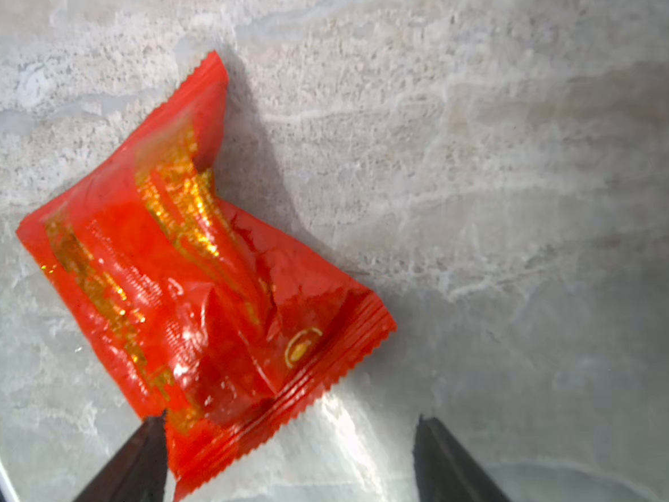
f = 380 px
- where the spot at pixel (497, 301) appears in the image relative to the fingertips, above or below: Above.
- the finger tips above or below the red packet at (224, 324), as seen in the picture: Below.
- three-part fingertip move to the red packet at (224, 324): Left: 0.7 inches, up: 0.8 inches, forward: 0.7 inches.
